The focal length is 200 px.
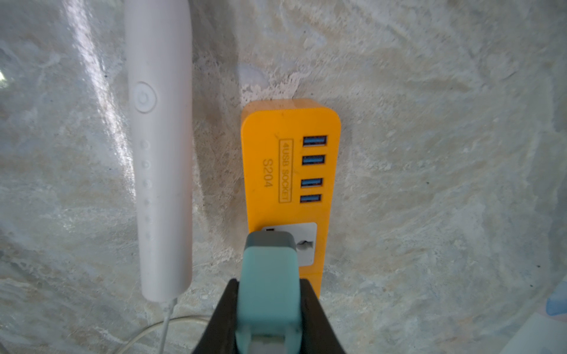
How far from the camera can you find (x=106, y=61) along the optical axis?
0.327 feet

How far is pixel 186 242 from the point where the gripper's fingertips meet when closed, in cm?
4.8

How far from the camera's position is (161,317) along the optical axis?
0.18 meters

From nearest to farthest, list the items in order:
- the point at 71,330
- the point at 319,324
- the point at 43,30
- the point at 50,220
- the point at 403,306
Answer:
the point at 319,324 → the point at 43,30 → the point at 50,220 → the point at 71,330 → the point at 403,306

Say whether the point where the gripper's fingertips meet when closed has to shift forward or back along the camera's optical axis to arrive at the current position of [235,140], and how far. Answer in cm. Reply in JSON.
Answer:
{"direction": "forward", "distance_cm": 2.7}

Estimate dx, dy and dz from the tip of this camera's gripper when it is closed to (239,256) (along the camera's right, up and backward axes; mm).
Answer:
(-27, -10, -68)

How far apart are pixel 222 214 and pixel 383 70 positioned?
0.13 m

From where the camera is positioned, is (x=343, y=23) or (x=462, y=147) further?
(x=462, y=147)

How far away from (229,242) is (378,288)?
16.3cm

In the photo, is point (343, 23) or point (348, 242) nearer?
point (343, 23)

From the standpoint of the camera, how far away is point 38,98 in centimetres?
10.3

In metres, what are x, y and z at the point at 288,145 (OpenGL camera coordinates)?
(0.008, 0.014, -0.093)

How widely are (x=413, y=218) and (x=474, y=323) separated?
223 mm

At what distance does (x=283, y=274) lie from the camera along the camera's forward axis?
7.8 cm

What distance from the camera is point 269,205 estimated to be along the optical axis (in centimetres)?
10.5

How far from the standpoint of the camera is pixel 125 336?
7.51 inches

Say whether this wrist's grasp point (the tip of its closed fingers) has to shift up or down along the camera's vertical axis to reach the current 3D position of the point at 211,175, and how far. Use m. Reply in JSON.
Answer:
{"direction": "up", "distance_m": 0.052}

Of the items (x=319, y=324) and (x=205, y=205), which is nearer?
(x=319, y=324)

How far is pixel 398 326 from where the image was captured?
24.2 centimetres

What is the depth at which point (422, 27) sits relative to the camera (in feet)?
0.36

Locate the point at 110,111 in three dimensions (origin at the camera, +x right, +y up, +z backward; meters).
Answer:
(-0.088, 0.034, -0.109)

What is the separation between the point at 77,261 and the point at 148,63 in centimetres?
15.9

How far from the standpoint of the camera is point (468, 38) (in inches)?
4.52

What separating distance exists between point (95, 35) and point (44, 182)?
0.09 m

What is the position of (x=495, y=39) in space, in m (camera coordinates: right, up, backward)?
(0.132, 0.075, -0.117)

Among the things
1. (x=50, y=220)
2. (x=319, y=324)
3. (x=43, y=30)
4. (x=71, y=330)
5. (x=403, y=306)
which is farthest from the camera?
(x=403, y=306)

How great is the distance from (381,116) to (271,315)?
12.4cm
